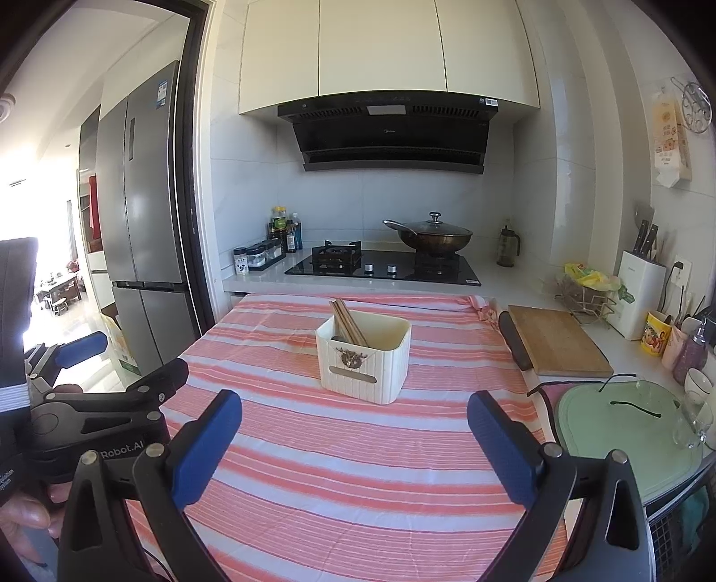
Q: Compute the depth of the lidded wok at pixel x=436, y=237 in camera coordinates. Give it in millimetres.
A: 953
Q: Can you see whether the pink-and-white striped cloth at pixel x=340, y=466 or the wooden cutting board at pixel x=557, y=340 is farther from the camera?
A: wooden cutting board
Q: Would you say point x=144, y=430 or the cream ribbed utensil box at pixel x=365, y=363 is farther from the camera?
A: cream ribbed utensil box at pixel x=365, y=363
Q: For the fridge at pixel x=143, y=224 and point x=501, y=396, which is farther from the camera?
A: fridge at pixel x=143, y=224
